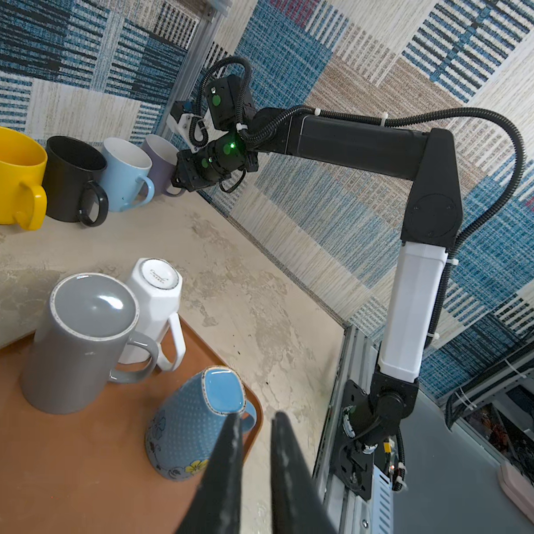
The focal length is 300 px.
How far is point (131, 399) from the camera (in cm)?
35.0
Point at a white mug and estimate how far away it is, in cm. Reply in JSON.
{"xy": [154, 282], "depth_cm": 33.7}
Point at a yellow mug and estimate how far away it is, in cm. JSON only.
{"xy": [2, 195], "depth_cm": 37.8}
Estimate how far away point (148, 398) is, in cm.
36.2
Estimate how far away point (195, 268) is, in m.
0.59
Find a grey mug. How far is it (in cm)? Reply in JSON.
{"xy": [86, 330], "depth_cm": 25.4}
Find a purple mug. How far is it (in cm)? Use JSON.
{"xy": [159, 149], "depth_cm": 59.8}
